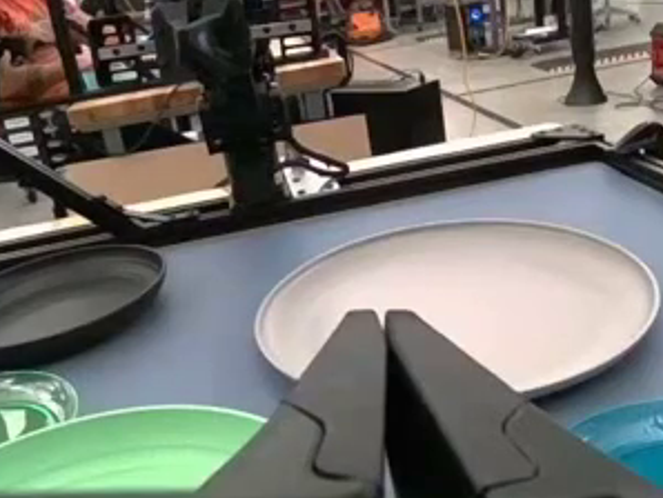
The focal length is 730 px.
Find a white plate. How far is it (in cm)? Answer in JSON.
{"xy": [528, 290], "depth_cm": 50.7}
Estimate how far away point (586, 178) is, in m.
0.712
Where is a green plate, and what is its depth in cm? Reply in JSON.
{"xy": [156, 447], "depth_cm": 38.7}
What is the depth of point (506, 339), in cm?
45.2
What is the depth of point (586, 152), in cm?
76.7
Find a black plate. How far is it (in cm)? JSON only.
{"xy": [47, 305], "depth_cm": 63.9}
